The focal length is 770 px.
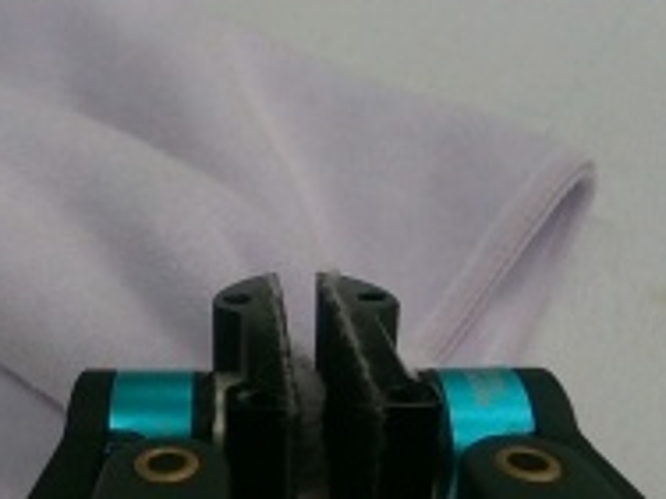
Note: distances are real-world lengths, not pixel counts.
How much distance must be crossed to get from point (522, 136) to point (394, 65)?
0.083 m

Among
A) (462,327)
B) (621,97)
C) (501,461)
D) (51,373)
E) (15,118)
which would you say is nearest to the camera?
(501,461)

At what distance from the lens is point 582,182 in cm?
21.6

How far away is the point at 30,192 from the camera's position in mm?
181

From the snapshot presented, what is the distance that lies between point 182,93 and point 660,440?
0.146 m

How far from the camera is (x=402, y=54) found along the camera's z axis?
274 millimetres

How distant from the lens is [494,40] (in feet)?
0.916

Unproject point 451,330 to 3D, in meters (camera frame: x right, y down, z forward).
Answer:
(0.025, 0.018, 0.175)

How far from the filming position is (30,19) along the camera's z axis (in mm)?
253

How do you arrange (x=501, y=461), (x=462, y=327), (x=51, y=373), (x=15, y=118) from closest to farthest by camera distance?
(x=501, y=461), (x=51, y=373), (x=462, y=327), (x=15, y=118)

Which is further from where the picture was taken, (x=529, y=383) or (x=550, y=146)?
(x=550, y=146)

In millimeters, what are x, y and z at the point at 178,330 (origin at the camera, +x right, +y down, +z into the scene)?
(-32, 17, 158)

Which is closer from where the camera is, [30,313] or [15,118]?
[30,313]

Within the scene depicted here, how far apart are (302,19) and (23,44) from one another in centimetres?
10.2

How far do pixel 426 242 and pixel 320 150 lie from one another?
4.0 centimetres

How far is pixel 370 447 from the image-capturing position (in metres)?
0.077

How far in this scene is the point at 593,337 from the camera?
0.188 meters

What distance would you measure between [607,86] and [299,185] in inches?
4.59

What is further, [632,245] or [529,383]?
[632,245]

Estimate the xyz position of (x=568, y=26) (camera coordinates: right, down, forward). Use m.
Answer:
(0.079, -0.076, 0.285)

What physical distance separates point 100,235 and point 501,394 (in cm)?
11.7

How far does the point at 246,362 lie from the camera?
0.085 m

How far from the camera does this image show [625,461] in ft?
0.540
